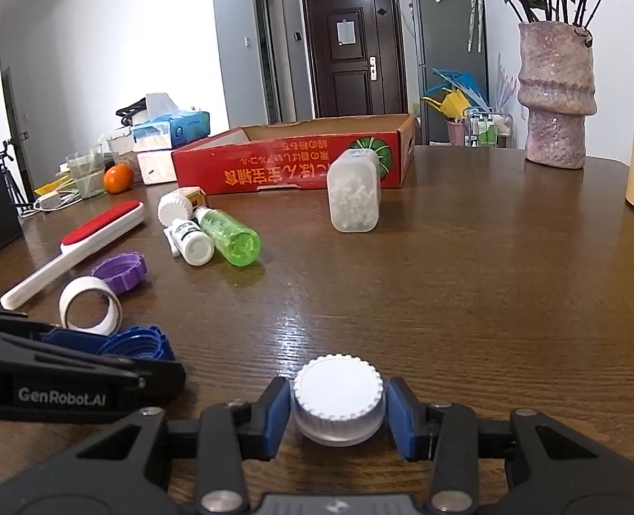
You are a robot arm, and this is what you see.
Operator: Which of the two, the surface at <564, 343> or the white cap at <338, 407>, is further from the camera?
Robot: surface at <564, 343>
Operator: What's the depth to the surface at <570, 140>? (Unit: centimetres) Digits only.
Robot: 50.8
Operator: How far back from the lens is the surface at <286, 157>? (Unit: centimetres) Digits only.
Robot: 49.0
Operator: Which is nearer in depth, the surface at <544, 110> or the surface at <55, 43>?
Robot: surface at <544, 110>
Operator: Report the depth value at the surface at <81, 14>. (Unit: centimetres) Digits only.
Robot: 266.2
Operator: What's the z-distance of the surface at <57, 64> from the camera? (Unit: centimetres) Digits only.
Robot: 294.6
